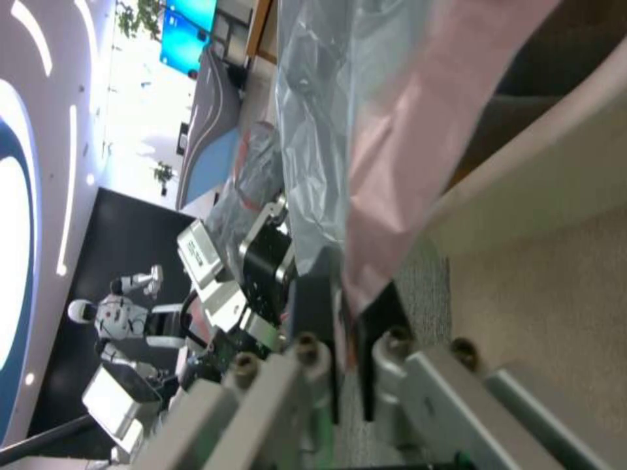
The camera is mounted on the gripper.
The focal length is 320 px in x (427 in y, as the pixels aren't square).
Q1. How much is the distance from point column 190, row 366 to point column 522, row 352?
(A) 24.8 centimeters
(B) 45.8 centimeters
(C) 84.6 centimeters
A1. B

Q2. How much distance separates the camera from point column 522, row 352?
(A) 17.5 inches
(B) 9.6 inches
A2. A

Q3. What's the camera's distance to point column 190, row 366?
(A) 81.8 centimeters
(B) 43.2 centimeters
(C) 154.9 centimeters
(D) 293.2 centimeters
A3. B

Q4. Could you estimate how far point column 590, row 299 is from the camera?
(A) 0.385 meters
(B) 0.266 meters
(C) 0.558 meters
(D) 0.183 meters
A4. A

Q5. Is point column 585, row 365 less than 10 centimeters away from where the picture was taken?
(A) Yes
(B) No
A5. B

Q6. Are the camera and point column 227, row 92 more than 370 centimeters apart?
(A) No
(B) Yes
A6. B

